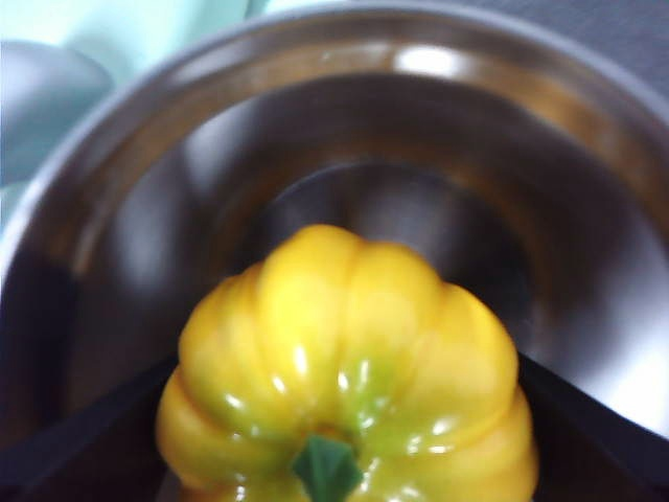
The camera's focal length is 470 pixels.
The spot at column 48, row 219 is farther from the camera than the spot at column 266, row 261 by 3cm.
Going straight from the pumpkin at column 340, row 366 to the steamer at column 450, row 137 covers 8cm.
The spot at column 48, row 219 lies at a distance from the spot at column 554, row 375 of about 13cm.
Looking at the steamer at column 450, row 137 and the spot at column 305, row 343, the one further back is the steamer at column 450, row 137.
The pumpkin at column 340, row 366 sits 8cm from the camera.
The depth at the spot at column 262, row 379 is 8cm.
The spot at column 554, row 375 is at a depth of 10cm.
